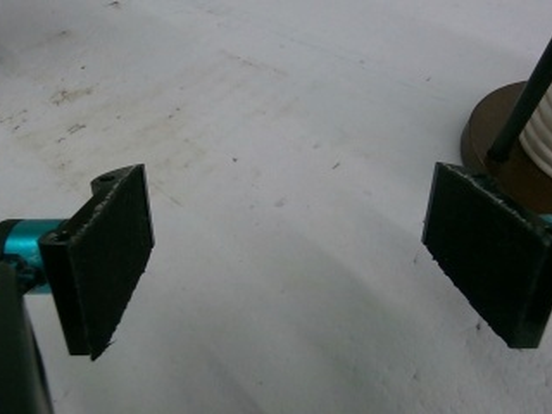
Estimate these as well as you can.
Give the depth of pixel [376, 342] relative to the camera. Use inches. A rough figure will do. Approximately 5 inches.
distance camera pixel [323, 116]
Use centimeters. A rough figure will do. Somewhere near 19 centimeters.
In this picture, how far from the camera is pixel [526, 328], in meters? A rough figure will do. 0.07 meters from the camera.
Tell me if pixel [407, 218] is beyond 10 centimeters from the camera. yes
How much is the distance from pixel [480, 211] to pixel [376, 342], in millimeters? My estimate is 54 millimeters.
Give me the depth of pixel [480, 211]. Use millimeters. I'd say 85 millimeters.
